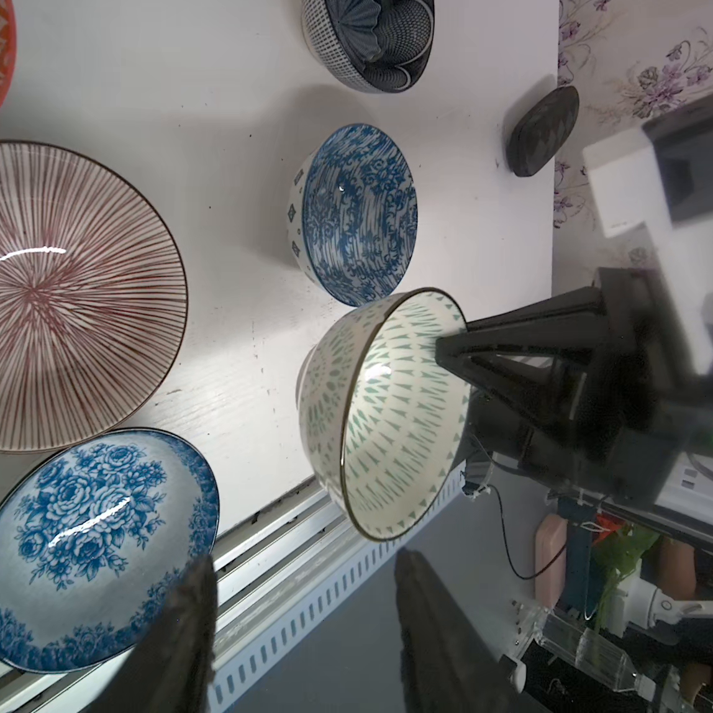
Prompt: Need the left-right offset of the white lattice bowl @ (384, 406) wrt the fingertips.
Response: Just about 44mm to the right.

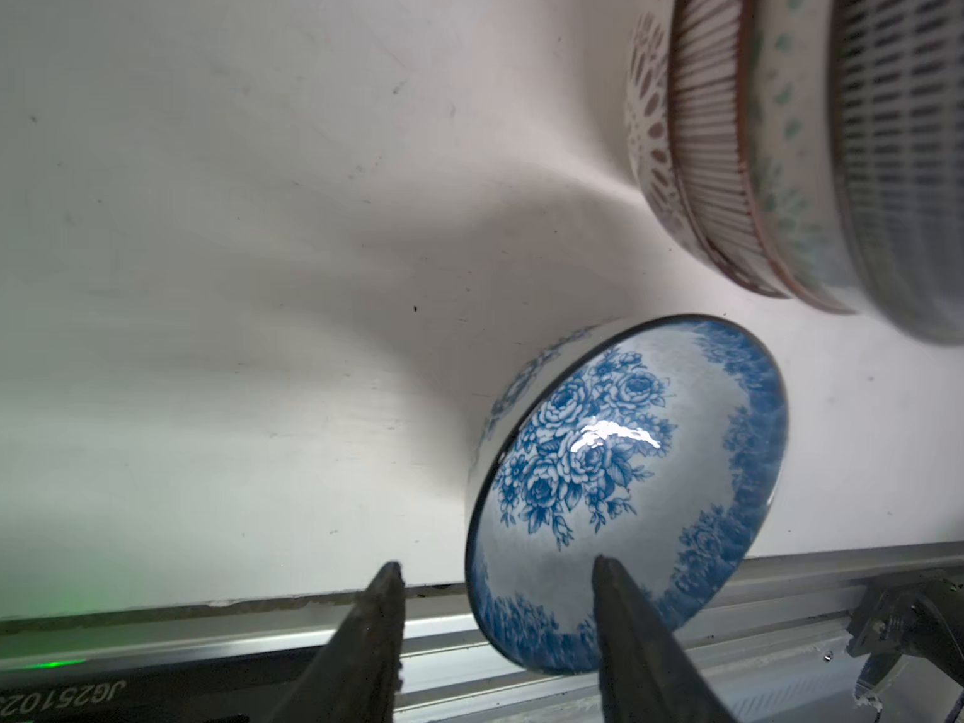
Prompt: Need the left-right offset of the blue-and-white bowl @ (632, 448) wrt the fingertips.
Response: Just about 54mm to the right.

